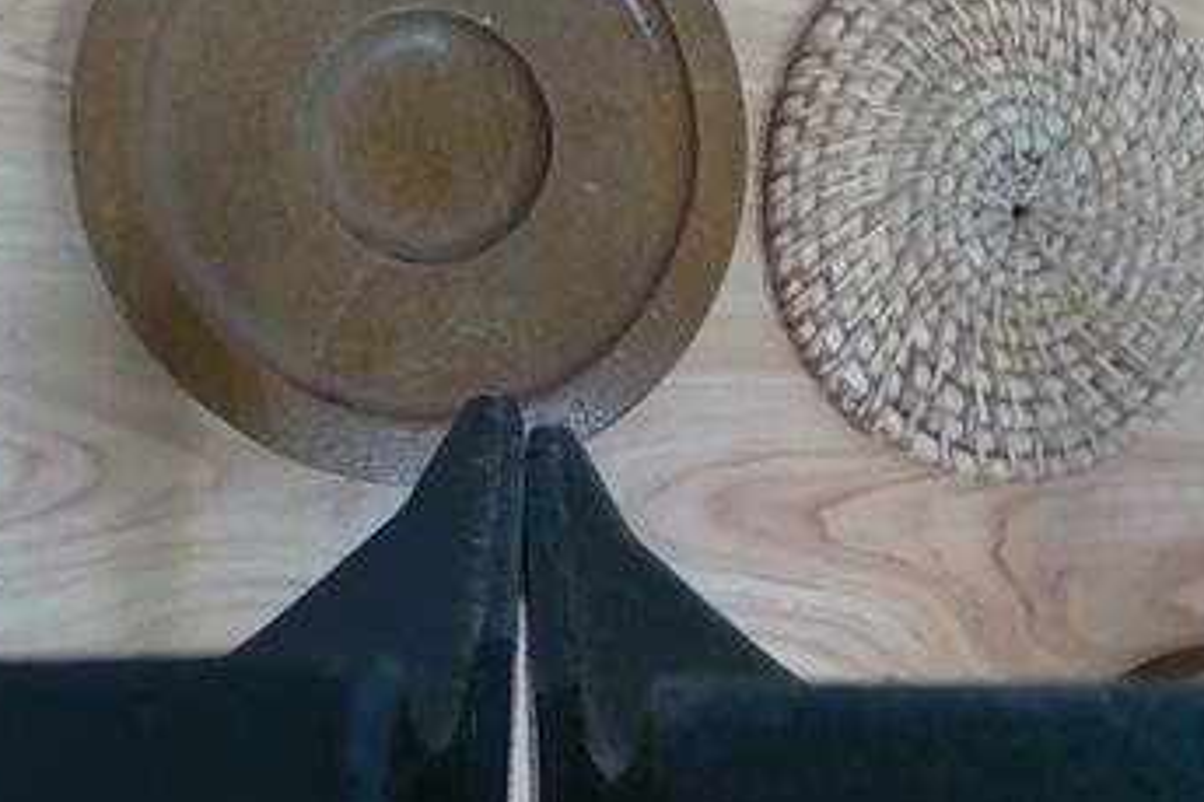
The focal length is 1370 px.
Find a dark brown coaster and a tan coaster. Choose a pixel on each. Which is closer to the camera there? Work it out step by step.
Dark brown coaster: pixel (411, 85), depth: about 22.0 cm
Tan coaster: pixel (1002, 148), depth: about 25.8 cm
Depths: 22.0 < 25.8
Closer: dark brown coaster
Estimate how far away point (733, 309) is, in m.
0.244
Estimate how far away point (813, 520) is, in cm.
24.8
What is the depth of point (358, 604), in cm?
9.0
